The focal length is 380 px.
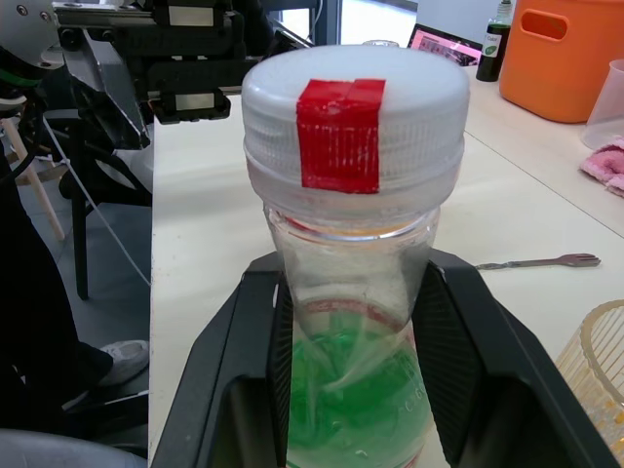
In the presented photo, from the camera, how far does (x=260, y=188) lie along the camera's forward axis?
0.064 meters

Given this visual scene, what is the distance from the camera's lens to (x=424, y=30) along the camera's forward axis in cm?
101.2

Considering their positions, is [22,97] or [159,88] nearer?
[159,88]

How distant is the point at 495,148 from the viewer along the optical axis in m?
0.458

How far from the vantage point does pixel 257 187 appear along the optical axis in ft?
0.213

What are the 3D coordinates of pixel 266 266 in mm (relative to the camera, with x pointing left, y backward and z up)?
(10, -82, -7)

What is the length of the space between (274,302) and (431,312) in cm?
3.2

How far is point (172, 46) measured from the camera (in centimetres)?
15.4

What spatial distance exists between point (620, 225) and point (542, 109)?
0.819ft

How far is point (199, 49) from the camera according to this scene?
0.527 feet

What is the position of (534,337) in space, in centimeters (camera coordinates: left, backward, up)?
(-3.6, -6.2, -1.7)

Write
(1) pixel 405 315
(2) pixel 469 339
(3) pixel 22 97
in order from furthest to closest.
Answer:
(3) pixel 22 97, (1) pixel 405 315, (2) pixel 469 339

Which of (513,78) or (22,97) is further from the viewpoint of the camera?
(513,78)

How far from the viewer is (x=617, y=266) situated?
0.967ft

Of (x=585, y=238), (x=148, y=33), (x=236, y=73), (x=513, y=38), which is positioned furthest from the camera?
(x=513, y=38)

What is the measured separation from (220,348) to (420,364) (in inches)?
1.79

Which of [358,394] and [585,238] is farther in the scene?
[585,238]

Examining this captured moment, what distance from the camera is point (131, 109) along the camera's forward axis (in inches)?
4.17

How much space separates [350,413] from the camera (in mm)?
97

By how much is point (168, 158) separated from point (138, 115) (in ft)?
1.138

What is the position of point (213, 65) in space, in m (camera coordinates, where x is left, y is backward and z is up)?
(0.044, -0.167, 0.073)

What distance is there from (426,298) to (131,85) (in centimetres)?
10.5

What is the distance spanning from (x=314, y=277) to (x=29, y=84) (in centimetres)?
28.5
